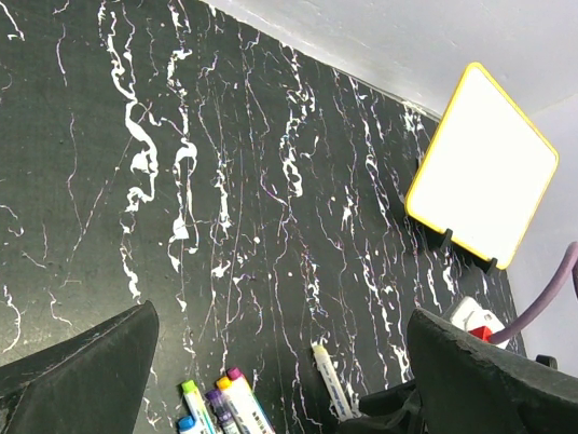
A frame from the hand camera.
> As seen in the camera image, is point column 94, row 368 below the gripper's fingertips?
Yes.
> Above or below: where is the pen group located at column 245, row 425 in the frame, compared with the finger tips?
In the frame, the pen group located at column 245, row 425 is below the finger tips.
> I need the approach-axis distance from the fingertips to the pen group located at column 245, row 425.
1.3 in more.
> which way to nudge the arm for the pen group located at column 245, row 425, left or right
Left, as far as I can tell.
